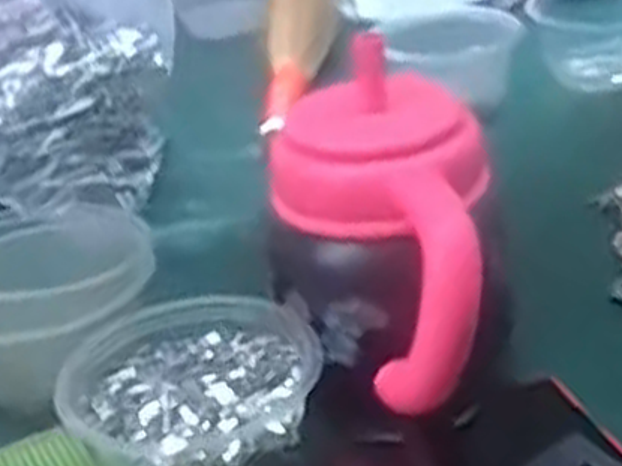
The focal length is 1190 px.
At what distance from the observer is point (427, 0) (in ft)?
4.04

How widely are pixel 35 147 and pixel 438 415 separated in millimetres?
375

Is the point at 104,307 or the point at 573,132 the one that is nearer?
the point at 104,307

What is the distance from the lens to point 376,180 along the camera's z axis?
0.56 meters

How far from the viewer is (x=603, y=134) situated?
95.3cm

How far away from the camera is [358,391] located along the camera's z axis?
54.4cm

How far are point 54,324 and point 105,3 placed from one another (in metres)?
0.33

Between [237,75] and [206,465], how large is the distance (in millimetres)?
855

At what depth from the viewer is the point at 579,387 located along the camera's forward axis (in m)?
0.64

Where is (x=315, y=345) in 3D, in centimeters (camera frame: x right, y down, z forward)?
(0.2, 5.3, 56.3)

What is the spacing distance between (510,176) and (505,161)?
0.51 inches

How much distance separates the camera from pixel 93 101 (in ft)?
2.67

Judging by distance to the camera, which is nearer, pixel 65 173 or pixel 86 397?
pixel 86 397

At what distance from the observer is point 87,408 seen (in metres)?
0.56

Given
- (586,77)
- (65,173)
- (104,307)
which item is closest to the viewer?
(104,307)

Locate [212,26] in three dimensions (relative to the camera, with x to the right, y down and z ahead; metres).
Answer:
(-0.108, -0.226, 1.293)

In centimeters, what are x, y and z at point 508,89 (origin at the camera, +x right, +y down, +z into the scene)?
(15.9, -11.6, 94.6)

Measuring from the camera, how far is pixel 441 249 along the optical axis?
0.49 metres

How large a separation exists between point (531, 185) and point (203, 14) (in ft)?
1.58

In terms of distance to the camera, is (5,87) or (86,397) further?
(5,87)

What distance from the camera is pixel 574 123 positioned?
0.95 m

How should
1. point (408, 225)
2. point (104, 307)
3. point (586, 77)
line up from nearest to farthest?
point (408, 225), point (104, 307), point (586, 77)

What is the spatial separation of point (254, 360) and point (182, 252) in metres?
0.25
